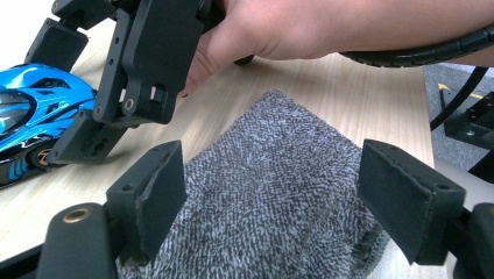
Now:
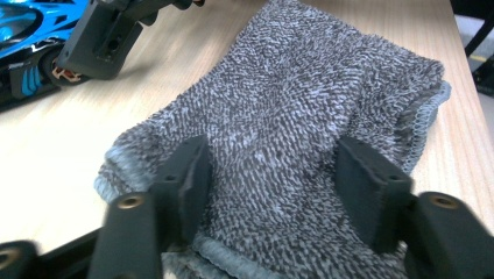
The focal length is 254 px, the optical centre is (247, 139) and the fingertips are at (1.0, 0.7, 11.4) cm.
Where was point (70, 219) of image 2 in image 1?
out of view
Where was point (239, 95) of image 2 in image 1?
[214, 182]
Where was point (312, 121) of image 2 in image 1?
[275, 224]
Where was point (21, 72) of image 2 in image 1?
[8, 165]
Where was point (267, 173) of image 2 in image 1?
[229, 272]
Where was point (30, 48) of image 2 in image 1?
[20, 144]
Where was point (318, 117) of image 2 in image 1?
[280, 221]
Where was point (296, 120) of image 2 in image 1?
[260, 223]
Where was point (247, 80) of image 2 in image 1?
[226, 170]
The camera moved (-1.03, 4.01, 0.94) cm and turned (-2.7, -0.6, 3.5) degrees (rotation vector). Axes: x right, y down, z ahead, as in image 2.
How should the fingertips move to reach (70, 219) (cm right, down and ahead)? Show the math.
In image 1: out of view, so can't triangulate
Estimated depth ~ 10.3 cm
Right of the camera = (x - centre x) * depth / focal length = (70 - 247) * 10.3 / 254 = -7.2 cm
Down from the camera = (y - centre y) * depth / focal length = (219 - 139) * 10.3 / 254 = 3.2 cm
Offset = (right, down, depth) - fingertips = (-7.2, 3.2, 10.3) - (1.0, 0.7, 11.4) = (-8.2, 2.5, -1.1) cm
Between the fingers? no
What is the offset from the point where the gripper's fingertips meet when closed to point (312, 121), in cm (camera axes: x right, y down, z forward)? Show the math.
In image 1: (275, 224)
Lens distortion: small
With the camera's turn undone = (275, 224) rotated by (2.7, 0.6, -3.5) degrees = (282, 209)
Disparity in y = 209 - 121 = 88 px
Pixels from centre = 209 - 139 = 70 px
Depth = (focal length * move down - pixels from centre * move ahead) / disparity = (254 * 4.01 - 70 * 0.94) / 88 = (1018.54 - 65.8) / 88 = 952.74 / 88 = 10.8 cm
Right of the camera = (x - centre x) * depth / focal length = (312 - 247) * 10.8 / 254 = 2.8 cm
Down from the camera = (y - centre y) * depth / focal length = (121 - 139) * 10.8 / 254 = -0.8 cm
Offset = (right, down, depth) - fingertips = (2.8, -0.8, 10.8) - (1.0, 0.7, 11.4) = (1.8, -1.5, -0.6) cm
Between the fingers? maybe
